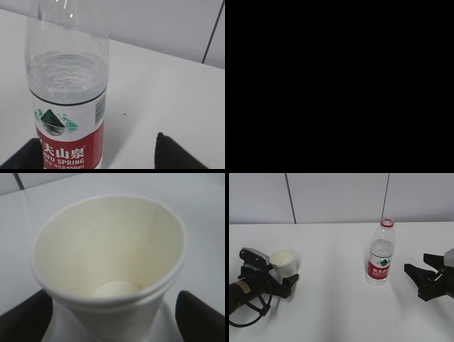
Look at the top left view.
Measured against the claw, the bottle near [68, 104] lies left.
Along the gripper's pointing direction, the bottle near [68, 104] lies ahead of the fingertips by 2.3 inches.
